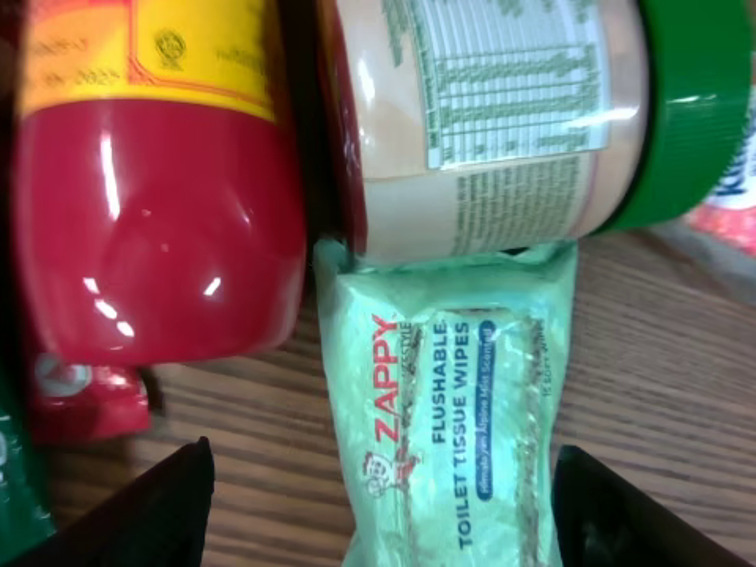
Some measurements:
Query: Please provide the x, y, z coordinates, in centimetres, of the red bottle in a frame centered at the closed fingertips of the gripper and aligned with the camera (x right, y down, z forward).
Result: (-4.2, -4.3, 0.3)
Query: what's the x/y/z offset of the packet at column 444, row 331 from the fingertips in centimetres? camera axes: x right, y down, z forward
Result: (1.6, -2.2, 3.7)
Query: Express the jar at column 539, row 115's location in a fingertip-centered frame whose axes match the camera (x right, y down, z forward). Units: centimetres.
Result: (3.0, -6.6, 0.1)
